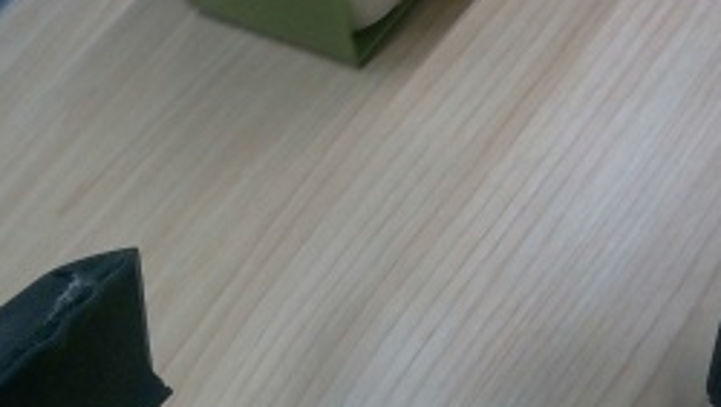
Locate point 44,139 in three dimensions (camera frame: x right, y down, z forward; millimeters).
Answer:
(-144, -28, 292)

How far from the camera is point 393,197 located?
0.17 metres

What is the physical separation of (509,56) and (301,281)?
8.7 cm

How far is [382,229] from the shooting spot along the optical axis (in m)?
0.17

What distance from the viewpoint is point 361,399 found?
13.9 centimetres

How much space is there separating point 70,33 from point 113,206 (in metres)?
0.17

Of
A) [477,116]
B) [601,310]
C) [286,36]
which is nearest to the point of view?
[601,310]

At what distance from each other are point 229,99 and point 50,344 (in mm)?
175

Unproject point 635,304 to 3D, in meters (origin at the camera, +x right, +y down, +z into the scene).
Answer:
(0.056, 0.020, 0.124)

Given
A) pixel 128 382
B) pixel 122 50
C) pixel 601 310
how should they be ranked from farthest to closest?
pixel 122 50
pixel 601 310
pixel 128 382

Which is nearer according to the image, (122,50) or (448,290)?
(448,290)

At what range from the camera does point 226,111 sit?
0.767ft

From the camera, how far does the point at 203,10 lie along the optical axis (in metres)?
0.28

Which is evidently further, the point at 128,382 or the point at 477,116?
the point at 477,116

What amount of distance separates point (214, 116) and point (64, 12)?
19.7cm

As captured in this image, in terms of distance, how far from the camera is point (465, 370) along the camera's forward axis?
132 millimetres

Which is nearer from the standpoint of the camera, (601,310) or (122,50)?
(601,310)

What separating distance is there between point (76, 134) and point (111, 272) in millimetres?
216

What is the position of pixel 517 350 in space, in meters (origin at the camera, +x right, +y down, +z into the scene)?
(0.033, 0.031, 0.129)

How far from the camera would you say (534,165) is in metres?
0.15

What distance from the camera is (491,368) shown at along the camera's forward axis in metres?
0.13

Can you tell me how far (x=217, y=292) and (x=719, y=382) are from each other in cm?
13.2

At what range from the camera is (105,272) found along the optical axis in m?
0.09
